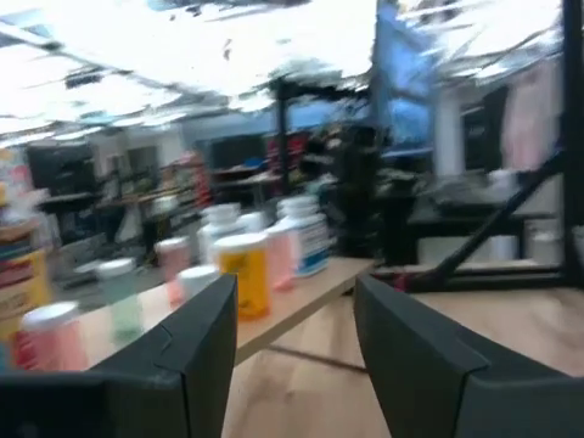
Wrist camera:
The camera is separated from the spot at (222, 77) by 14.4 feet.
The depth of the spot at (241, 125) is 15.2 feet.
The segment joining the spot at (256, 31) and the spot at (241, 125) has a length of 3.4 feet.
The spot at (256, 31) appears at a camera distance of 14.0 feet.
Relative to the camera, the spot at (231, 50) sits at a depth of 14.1 feet.
